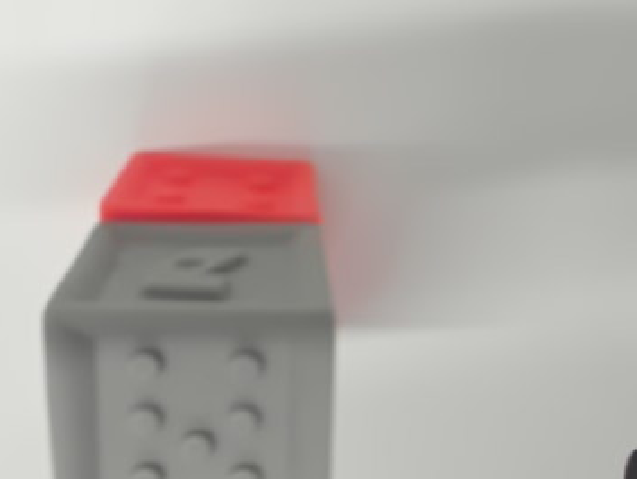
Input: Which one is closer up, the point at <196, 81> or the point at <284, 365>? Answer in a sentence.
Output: Of the point at <196, 81> and the point at <284, 365>, the shallower in depth is the point at <284, 365>.
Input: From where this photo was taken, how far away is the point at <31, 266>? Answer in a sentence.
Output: In camera coordinates, the point at <31, 266> has a depth of 27.6 centimeters.
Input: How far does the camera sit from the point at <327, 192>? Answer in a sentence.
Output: The distance between the lens and the point at <327, 192> is 27.4 centimeters.
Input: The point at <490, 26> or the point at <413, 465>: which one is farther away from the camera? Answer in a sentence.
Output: Of the point at <490, 26> and the point at <413, 465>, the one farther from the camera is the point at <413, 465>.
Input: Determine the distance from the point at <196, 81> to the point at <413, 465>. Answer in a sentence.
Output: Measured point to point, the point at <196, 81> and the point at <413, 465> are 14.3 centimeters apart.
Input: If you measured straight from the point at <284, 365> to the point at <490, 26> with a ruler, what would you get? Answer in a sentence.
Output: Going straight from the point at <284, 365> to the point at <490, 26> covers 13.2 centimeters.
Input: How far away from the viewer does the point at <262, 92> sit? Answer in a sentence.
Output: From where the picture was taken, the point at <262, 92> is about 26.3 centimeters away.
